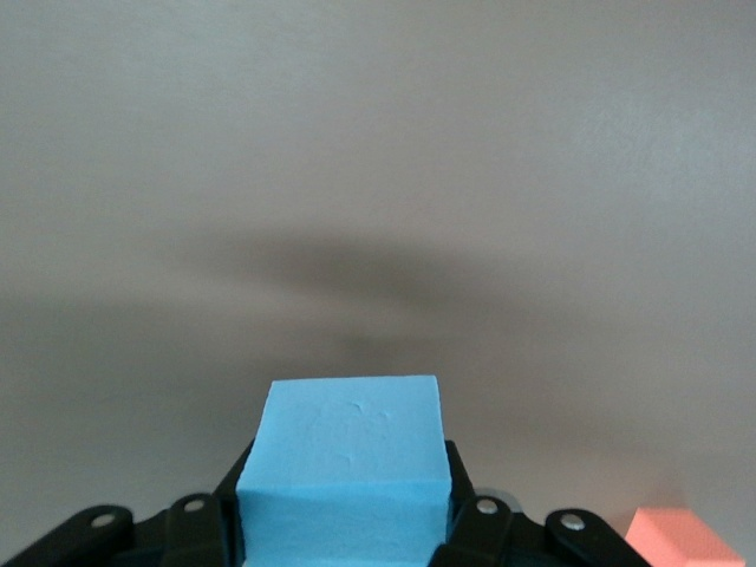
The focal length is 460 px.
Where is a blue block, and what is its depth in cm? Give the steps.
Pixel: (345, 484)
Edges: (243, 471), (449, 471)
Size in the image = 449 - 243 = 206 px
Actual size ~ 5.8 cm
Distance = focal length * actual size / size in the image = 460 * 5.8 / 206 = 13.0 cm
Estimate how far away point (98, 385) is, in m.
0.292
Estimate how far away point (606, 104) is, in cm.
29.0
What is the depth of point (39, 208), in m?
0.255
